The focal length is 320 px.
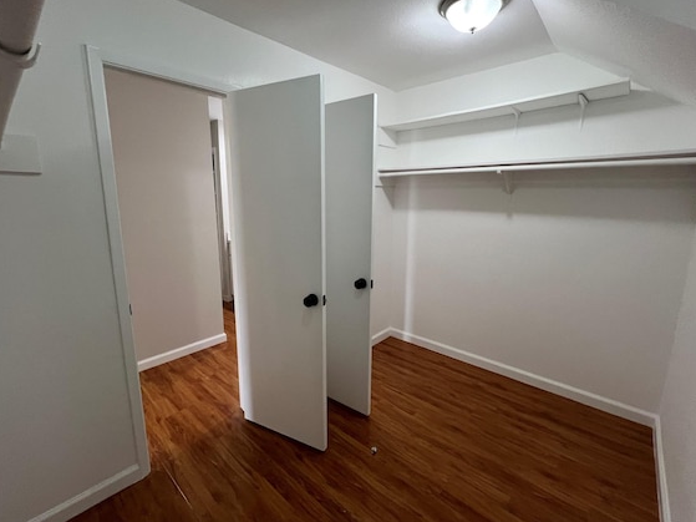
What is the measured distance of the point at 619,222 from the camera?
208cm

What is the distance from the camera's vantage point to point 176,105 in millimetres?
2688

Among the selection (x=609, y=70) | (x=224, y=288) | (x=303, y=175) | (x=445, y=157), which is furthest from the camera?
(x=224, y=288)

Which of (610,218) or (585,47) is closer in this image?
(585,47)

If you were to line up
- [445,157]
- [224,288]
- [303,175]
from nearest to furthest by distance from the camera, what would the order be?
1. [303,175]
2. [445,157]
3. [224,288]

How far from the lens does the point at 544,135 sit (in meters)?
2.29

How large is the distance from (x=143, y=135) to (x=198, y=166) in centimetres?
47

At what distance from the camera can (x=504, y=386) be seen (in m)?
2.57

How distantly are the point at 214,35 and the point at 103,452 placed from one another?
2.23 m

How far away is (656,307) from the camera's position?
2038 millimetres

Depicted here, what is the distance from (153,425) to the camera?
2.11 m

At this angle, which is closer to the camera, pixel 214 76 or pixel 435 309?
pixel 214 76

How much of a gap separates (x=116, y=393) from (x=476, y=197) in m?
2.70

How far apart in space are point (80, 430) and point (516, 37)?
3136 mm

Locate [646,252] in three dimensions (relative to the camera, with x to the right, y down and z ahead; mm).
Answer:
(1826, -57, 2024)

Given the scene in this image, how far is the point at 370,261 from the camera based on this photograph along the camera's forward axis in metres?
2.06

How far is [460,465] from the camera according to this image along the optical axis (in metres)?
1.85

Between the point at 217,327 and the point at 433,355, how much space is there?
7.00ft

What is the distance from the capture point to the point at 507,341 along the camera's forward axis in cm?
266

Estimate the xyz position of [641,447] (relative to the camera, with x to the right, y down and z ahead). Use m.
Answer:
(1.74, 1.10, 1.98)

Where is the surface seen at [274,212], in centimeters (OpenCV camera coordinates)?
(-40, -27, 175)

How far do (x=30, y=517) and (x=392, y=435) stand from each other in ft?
5.88

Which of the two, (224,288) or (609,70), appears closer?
(609,70)
